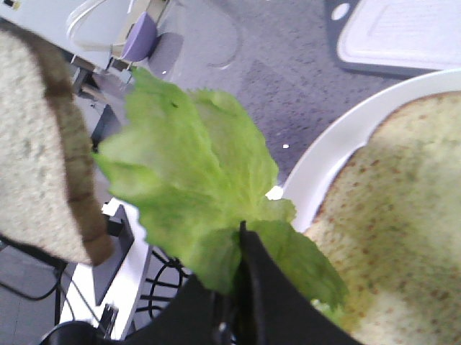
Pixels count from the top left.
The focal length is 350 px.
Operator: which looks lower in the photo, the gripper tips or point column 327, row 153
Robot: The gripper tips.
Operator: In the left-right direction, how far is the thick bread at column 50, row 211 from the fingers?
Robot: Left by 10.5 cm.
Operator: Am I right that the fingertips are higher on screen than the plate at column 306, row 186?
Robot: No.
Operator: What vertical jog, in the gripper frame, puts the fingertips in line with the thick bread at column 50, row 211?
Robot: Down by 2.7 cm.
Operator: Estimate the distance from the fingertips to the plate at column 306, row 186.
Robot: About 14.0 cm.
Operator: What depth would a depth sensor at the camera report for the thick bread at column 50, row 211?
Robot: About 20.5 cm.
